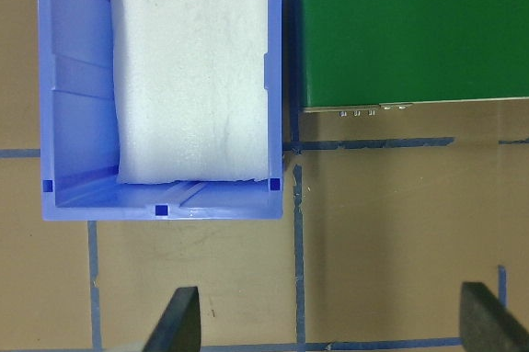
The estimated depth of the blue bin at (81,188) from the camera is 40 cm.
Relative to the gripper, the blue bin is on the left.
